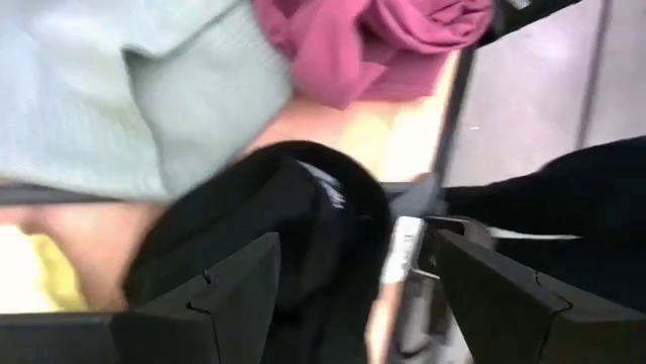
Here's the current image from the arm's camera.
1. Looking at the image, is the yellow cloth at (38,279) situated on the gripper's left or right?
Left.
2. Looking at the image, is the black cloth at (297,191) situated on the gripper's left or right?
Left.
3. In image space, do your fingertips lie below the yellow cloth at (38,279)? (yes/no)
No.
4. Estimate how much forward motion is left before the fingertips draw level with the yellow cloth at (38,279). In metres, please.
~0.018 metres.
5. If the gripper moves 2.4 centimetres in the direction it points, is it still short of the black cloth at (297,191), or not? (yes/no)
Yes.
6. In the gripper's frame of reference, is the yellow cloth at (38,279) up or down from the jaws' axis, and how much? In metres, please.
Down 0.029 metres.
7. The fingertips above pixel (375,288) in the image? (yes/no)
Yes.
